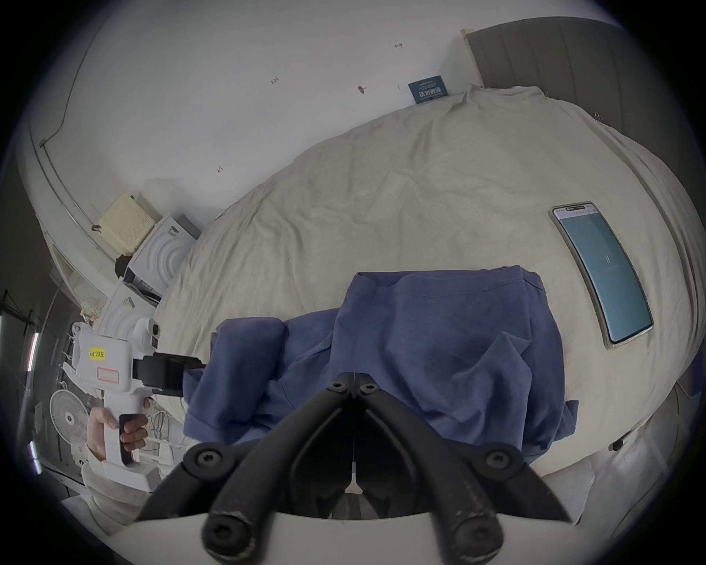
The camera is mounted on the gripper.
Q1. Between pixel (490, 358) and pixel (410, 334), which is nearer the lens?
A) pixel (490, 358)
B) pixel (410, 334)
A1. A) pixel (490, 358)

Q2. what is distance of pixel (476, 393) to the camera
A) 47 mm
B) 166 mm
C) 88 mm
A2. C) 88 mm

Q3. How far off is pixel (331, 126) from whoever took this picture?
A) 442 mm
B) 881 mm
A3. B) 881 mm

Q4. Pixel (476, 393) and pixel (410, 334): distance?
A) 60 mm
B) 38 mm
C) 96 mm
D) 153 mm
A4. A) 60 mm

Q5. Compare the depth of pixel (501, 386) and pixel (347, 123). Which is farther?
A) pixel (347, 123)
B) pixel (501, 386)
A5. A) pixel (347, 123)

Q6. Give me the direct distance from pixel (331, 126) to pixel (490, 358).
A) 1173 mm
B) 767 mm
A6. A) 1173 mm

